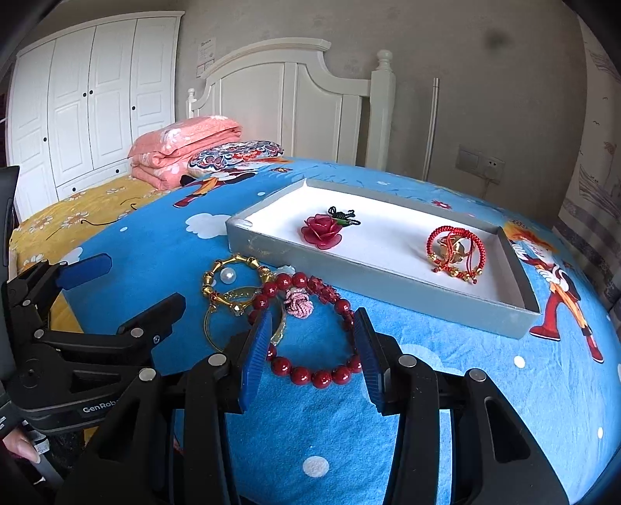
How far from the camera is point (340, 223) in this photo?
0.276 m

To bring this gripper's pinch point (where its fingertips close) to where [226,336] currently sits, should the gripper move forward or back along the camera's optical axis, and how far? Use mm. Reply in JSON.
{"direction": "forward", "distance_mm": 19}

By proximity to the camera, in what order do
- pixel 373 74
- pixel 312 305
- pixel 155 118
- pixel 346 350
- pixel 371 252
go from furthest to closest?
pixel 155 118 → pixel 373 74 → pixel 371 252 → pixel 312 305 → pixel 346 350

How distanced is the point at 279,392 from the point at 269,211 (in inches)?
8.13

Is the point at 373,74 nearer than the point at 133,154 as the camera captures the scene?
Yes

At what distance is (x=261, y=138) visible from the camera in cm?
111.6

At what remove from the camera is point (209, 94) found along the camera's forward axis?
121.3 centimetres

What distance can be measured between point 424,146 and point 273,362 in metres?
0.866

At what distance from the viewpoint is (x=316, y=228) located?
23.2 cm

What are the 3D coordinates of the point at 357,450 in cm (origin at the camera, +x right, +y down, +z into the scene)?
(2.3, 9.8, 9.1)

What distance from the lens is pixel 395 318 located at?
6.61 inches

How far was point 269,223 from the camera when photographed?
27.1 centimetres

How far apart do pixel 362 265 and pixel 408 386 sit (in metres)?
0.111

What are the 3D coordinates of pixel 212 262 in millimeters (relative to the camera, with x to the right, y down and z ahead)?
(-95, 6, 215)

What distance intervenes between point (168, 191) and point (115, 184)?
63.1 cm

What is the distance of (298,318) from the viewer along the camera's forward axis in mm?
166

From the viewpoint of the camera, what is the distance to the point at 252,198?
13.95 inches

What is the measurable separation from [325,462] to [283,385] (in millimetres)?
52

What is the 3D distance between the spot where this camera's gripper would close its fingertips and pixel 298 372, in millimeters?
29

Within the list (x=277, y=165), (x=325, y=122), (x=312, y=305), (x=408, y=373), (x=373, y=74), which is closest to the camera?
(x=408, y=373)

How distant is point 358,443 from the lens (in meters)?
0.094

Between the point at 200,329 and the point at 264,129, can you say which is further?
the point at 264,129

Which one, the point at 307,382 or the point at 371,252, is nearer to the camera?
the point at 307,382

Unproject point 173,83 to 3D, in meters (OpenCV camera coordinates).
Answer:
(-1.259, -1.571, 1.471)

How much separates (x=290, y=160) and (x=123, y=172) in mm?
1931

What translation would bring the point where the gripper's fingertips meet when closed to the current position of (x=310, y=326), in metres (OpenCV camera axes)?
(-0.003, 0.011, 0.032)

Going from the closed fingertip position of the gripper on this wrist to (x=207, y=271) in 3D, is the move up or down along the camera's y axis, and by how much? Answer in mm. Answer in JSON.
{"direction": "up", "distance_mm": 24}
